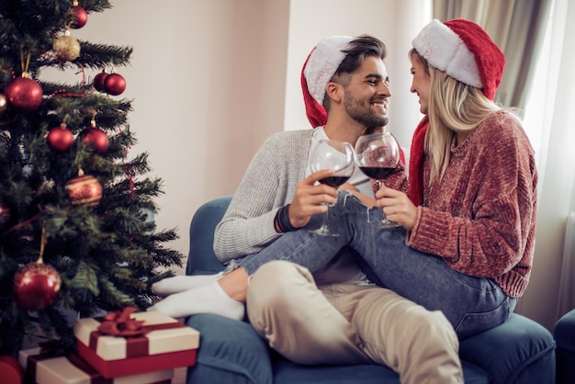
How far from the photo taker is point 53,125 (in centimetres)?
162

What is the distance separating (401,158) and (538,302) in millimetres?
1014

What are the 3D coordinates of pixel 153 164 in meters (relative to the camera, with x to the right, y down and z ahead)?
(-0.77, -0.16, 3.37)

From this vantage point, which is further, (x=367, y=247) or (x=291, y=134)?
(x=291, y=134)

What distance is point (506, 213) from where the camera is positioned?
57.4 inches

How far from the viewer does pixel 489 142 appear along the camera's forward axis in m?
1.55

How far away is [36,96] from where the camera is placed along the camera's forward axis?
1499 mm

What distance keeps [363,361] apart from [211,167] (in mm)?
2304

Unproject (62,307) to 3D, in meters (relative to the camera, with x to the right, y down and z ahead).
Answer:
(-0.59, 0.30, 1.52)

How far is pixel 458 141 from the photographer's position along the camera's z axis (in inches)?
68.7

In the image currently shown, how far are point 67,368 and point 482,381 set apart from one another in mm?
972

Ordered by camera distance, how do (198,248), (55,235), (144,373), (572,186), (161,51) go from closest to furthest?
(144,373) → (55,235) → (198,248) → (572,186) → (161,51)

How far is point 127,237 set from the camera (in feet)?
5.73

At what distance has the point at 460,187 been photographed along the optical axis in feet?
5.35

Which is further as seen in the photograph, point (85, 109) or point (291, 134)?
point (291, 134)

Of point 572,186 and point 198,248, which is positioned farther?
point 572,186

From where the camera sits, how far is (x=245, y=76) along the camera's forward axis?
12.0 ft

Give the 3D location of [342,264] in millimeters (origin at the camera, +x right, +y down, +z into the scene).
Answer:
(168, 221, 1794)

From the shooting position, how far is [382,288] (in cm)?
163

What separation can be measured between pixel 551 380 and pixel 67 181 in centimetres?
136

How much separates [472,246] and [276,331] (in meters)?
0.54

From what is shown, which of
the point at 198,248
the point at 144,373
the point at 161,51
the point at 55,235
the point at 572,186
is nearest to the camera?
the point at 144,373

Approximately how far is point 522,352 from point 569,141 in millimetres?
1386
